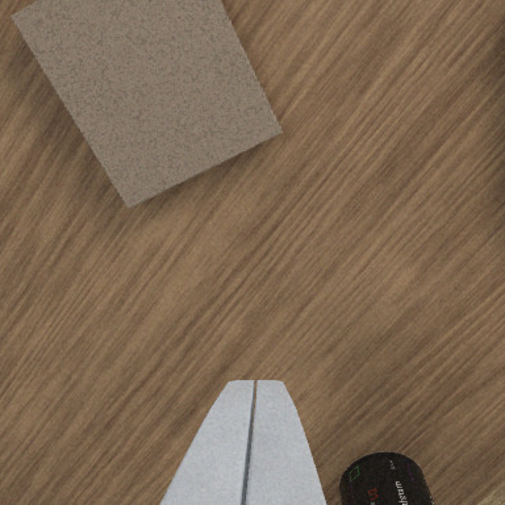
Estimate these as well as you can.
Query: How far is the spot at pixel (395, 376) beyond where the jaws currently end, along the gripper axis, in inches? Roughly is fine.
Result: 7
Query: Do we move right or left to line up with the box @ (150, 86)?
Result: left
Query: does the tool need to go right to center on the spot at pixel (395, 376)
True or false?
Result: True
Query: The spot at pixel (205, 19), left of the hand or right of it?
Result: left
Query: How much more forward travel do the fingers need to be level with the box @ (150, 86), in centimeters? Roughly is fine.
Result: 17
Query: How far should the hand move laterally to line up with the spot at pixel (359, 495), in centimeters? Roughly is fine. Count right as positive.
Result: 6
